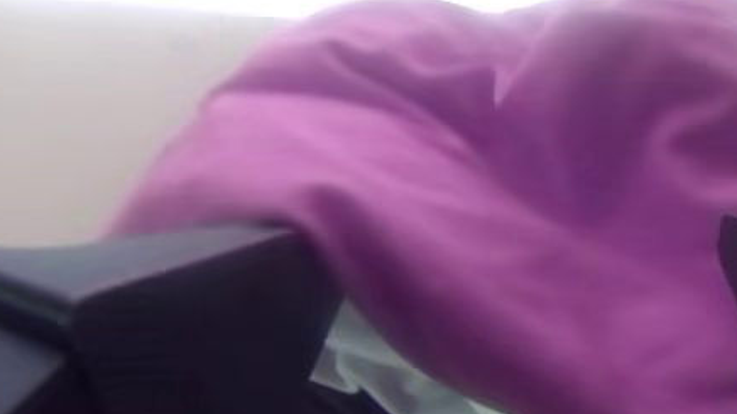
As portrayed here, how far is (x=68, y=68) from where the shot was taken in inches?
14.92

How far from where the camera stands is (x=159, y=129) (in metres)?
0.351

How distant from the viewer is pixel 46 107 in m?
0.358

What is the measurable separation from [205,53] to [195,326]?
1.155 ft

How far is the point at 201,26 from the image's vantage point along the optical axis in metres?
0.403

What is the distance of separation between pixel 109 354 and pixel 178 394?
0.048ft

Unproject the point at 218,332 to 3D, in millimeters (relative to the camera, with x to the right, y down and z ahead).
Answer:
(-20, 17, 75)

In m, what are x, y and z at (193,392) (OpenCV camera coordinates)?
(-0.024, 0.024, 0.070)

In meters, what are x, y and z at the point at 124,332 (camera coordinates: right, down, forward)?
(-0.027, 0.014, 0.058)

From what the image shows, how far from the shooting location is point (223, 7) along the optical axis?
1.370ft

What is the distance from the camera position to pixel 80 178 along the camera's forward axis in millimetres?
330

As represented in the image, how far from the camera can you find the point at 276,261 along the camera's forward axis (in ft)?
0.286

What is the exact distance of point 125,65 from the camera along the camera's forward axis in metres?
0.381

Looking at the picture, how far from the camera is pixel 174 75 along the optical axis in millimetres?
377

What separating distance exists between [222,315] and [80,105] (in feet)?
1.132
